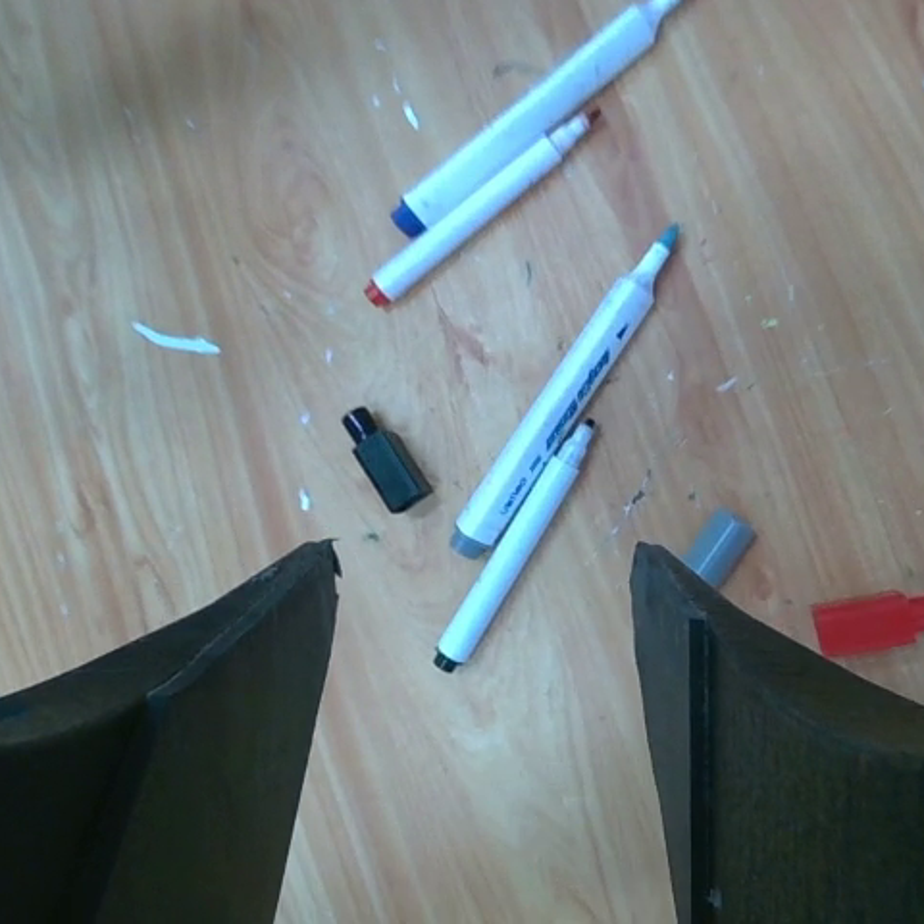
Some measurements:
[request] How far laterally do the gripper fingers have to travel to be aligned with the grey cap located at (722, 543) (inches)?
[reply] For the grey cap located at (722, 543): 2.5 in right.
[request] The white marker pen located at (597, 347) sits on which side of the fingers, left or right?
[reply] That's right.
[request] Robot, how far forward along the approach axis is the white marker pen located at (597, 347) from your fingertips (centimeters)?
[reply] 9.4 cm in the pointing direction.
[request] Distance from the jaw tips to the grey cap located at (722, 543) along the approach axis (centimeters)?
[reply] 4.7 cm along the approach axis.
